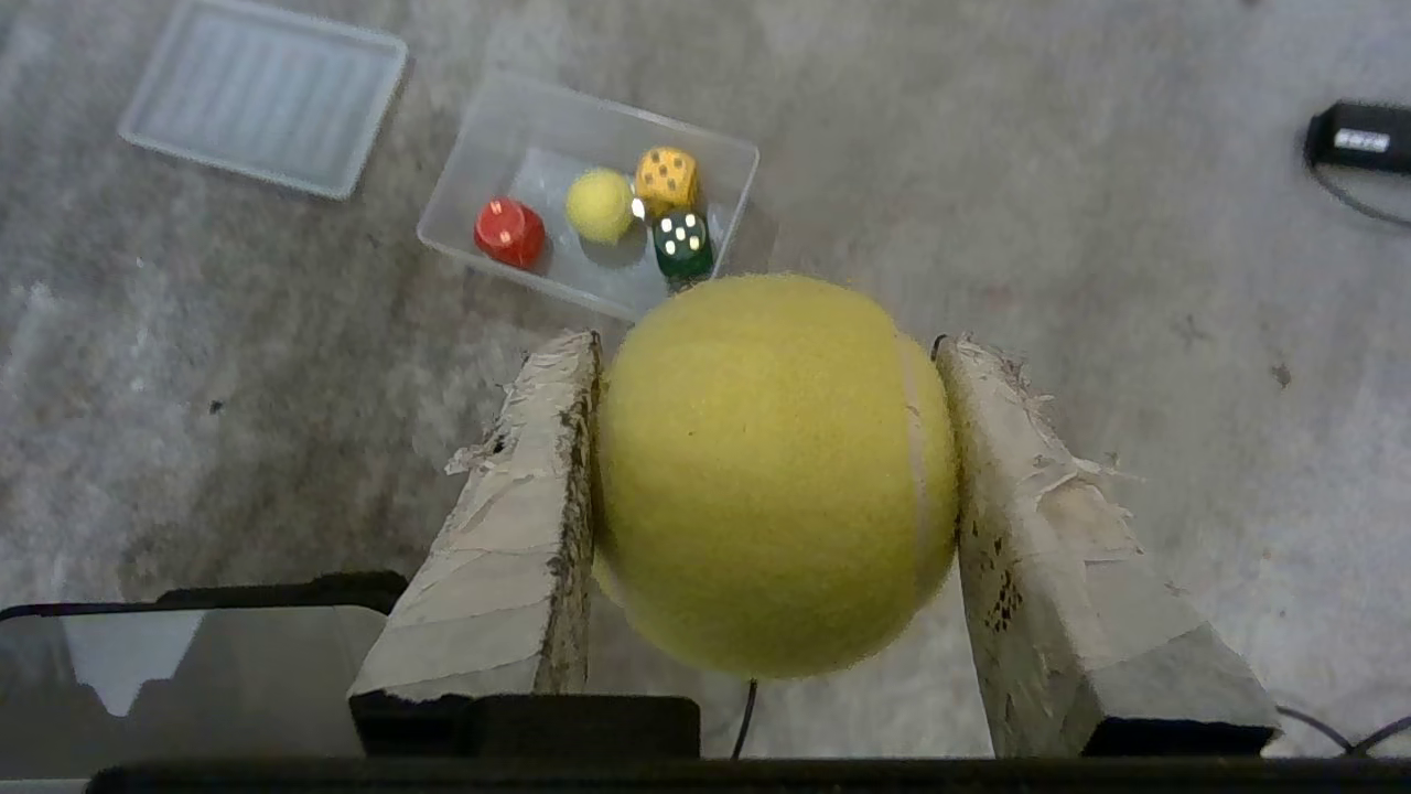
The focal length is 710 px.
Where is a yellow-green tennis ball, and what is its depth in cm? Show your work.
Location: (600, 194)
Edge pixels: (599, 169), (599, 242)
Size in the image = 242 − 169 = 73 px
True size ≈ 6.6 cm
Depth = focal length × true size ÷ size in the image = 710 × 6.6 ÷ 73 = 64.2 cm
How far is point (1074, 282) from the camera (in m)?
0.661
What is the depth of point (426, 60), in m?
0.749
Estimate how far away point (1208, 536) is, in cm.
62.0
